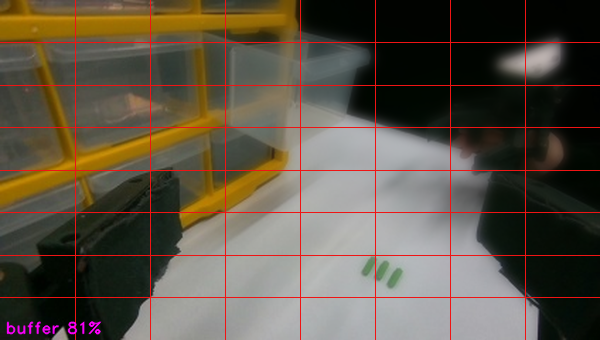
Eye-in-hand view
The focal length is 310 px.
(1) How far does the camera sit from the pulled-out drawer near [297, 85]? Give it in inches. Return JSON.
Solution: {"result_in": 9.5}
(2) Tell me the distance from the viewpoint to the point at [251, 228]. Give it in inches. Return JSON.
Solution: {"result_in": 13.9}
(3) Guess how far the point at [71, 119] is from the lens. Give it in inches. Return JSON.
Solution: {"result_in": 8.5}
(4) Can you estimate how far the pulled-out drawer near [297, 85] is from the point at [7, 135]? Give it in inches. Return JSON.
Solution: {"result_in": 7.6}
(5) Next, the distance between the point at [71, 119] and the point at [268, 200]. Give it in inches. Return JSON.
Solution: {"result_in": 9.3}
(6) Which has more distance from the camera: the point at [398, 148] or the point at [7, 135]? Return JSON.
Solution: {"result": "point at [398, 148]"}
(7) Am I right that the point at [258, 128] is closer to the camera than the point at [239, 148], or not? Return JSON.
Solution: {"result": true}
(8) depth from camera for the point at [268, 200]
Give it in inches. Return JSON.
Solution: {"result_in": 15.9}
